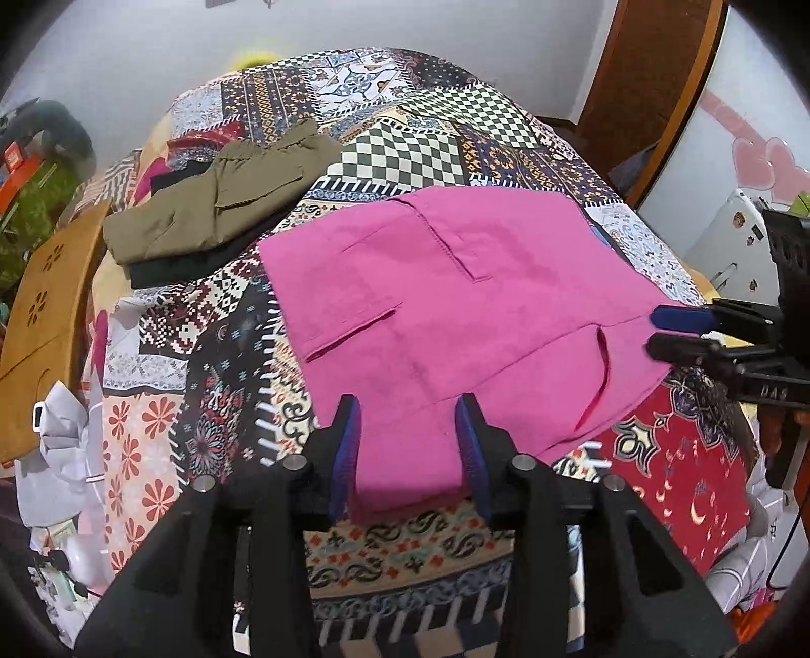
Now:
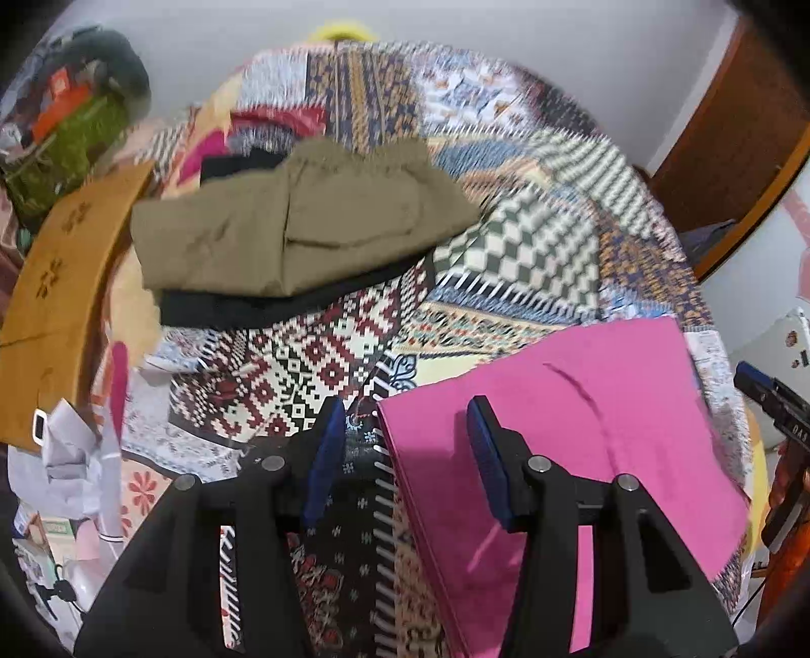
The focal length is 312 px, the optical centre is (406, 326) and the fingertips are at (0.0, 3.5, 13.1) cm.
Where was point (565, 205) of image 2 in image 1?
[423, 128]
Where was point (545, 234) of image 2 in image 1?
[398, 146]
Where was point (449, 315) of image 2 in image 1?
[321, 207]
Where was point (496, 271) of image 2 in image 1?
[354, 173]
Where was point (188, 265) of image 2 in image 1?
[147, 243]
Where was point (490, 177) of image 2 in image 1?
[358, 126]
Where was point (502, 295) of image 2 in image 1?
[363, 188]
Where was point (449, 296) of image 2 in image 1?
[318, 194]
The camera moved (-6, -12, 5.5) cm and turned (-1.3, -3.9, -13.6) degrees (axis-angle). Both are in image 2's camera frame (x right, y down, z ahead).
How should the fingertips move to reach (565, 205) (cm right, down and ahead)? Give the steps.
Match in image 1: (423, 128)
Lens distortion: too large to triangulate
Depth by eye ≈ 27.0 cm
Right of the camera ≈ 16.1 cm
Down from the camera ≈ -12.3 cm
From the fingertips = (right, down, depth) - fingertips = (16.1, -12.3, 27.0) - (0.0, 3.5, 13.1) = (16.1, -15.8, 13.9) cm
Between the fingers? no
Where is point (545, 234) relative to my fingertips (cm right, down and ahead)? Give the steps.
Match in image 1: (398, 146)
Lens distortion: too large to triangulate
Depth by eye ≈ 23.7 cm
Right of the camera ≈ 11.7 cm
Down from the camera ≈ -7.7 cm
From the fingertips = (right, down, depth) - fingertips = (11.7, -7.7, 23.7) - (0.0, 3.5, 13.1) = (11.7, -11.2, 10.6) cm
Between the fingers? no
